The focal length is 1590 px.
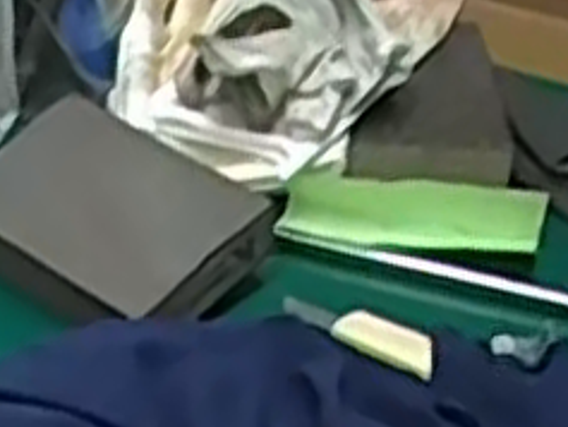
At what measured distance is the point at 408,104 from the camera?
63.5cm

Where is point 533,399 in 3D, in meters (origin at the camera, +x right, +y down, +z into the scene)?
(0.081, 0.061, 0.521)

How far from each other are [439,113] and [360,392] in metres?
0.179

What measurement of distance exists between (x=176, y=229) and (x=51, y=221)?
1.84 inches

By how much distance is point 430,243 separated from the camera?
58.6 cm

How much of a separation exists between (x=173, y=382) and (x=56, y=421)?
42 mm

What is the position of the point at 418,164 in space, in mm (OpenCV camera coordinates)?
(52, -19, 621)

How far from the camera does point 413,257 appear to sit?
584mm

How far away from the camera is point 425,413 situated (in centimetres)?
47.4

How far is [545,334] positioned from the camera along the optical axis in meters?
0.551

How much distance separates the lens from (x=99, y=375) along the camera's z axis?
1.546ft

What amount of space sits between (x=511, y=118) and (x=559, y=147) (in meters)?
0.023

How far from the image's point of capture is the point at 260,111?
611mm

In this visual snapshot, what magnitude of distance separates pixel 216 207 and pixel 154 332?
6.6cm

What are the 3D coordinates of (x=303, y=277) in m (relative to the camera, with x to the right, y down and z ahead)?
(0.007, 0.024, 0.590)

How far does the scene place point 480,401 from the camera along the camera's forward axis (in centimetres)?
52.2

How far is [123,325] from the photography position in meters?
0.511
